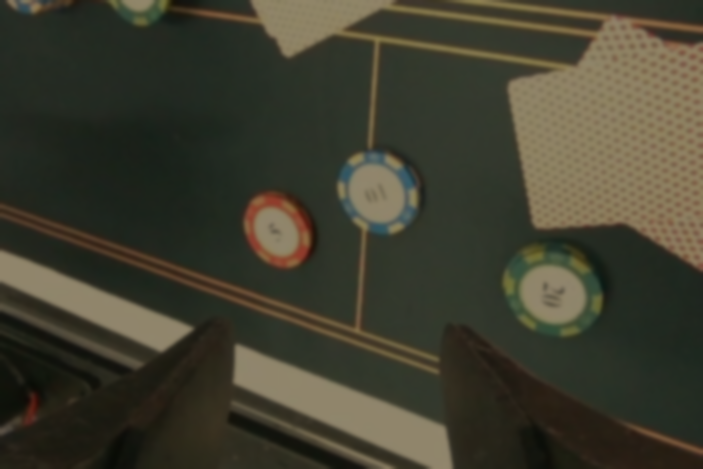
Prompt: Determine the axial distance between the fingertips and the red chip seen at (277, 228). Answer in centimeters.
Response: 14.1 cm

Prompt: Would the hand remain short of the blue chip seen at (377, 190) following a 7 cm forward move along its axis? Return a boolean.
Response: true

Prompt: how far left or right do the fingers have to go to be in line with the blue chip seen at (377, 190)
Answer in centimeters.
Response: right: 1.6 cm

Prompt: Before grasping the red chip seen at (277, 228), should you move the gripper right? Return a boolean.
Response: false

